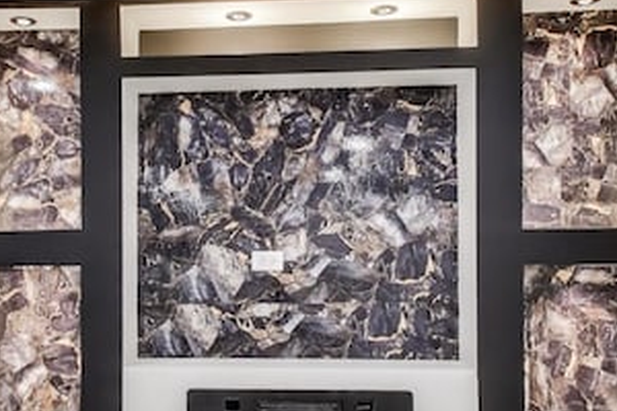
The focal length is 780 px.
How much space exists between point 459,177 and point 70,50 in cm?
173

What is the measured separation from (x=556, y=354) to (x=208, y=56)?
1885 mm

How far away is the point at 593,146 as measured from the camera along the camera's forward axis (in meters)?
3.43

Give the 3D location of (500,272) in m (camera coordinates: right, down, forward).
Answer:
(0.72, 0.26, 3.08)

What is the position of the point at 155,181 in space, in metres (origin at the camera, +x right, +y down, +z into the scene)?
(-0.67, -0.10, 3.34)

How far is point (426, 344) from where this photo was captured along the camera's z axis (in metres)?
3.30

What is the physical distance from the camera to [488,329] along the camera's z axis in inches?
121

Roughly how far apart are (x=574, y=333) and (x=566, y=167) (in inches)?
27.3

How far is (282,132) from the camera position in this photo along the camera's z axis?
3367mm

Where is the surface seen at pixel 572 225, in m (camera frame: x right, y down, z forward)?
(1.08, 0.09, 3.39)

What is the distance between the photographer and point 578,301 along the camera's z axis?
338cm

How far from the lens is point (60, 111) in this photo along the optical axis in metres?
3.33

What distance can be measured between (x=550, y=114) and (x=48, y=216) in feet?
7.11

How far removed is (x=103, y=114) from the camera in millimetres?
3080

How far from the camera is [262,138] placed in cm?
336

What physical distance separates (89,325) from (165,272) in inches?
17.0

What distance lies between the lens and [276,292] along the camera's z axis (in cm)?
330

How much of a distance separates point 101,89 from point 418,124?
4.33ft
